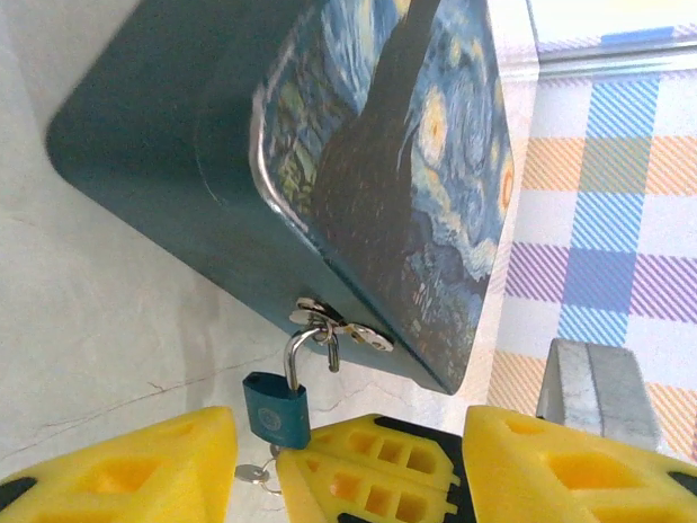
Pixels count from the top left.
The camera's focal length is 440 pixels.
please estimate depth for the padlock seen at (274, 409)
157mm.
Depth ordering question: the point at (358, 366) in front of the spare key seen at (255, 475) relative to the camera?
No.
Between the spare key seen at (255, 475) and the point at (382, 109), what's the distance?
167mm.
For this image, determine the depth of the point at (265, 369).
196mm.
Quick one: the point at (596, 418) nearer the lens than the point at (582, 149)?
Yes.
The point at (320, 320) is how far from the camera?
147mm.
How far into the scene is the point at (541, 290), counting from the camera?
686mm.
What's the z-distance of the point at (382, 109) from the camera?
105mm.
